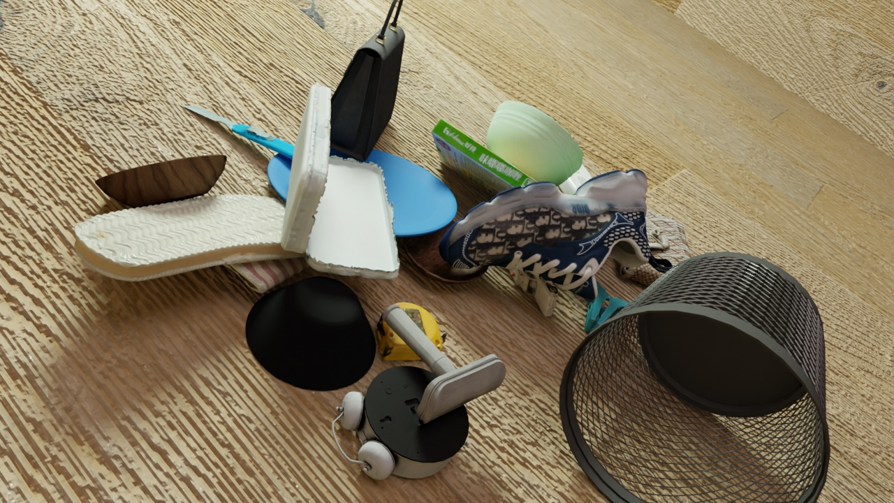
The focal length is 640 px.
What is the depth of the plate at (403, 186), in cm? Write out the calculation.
Opposite edges: (271, 158), (454, 218)
Real size parallel to the image plane: about 22.8 cm
Size in the image = sqrt((454 - 271)^2 + (218 - 158)^2) = 193 px
Distance = focal length * real size / size in the image = 640 * 22.8 / 193 = 75.6 cm
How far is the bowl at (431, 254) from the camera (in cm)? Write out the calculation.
Opposite edges: (400, 242), (487, 268)
Real size parallel to the image plane: about 10.7 cm
Size in the image = sqrt((487 - 400)^2 + (268 - 242)^2) = 91 px
Distance = focal length * real size / size in the image = 640 * 10.7 / 91 = 75.3 cm
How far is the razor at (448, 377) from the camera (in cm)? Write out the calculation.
Opposite edges: (393, 304), (435, 419)
Real size parallel to the image plane: about 10.9 cm
Size in the image = sqrt((435 - 393)^2 + (419 - 304)^2) = 122 px
Distance = focal length * real size / size in the image = 640 * 10.9 / 122 = 57.2 cm
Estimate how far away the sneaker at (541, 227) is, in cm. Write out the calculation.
Opposite edges: (441, 256), (645, 227)
Real size parallel to the image plane: about 23.5 cm
Size in the image = sqrt((645 - 441)^2 + (256 - 227)^2) = 206 px
Distance = focal length * real size / size in the image = 640 * 23.5 / 206 = 73.0 cm
